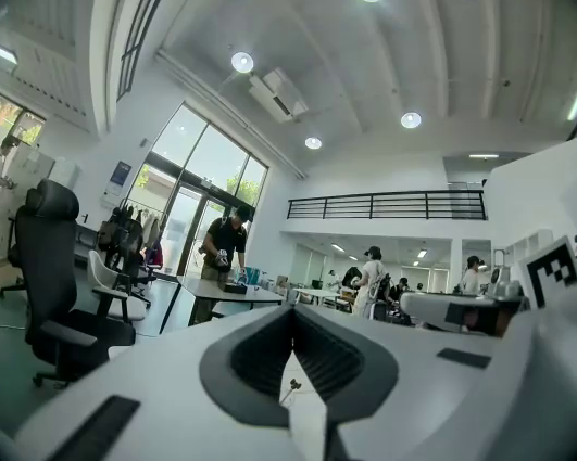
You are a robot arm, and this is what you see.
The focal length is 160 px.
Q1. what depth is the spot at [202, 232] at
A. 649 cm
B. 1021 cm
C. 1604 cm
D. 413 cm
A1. D.

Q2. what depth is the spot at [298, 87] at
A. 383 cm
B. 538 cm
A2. A.

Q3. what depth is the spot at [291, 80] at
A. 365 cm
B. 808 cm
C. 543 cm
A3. A.

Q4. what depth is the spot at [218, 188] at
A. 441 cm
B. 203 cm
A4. A.

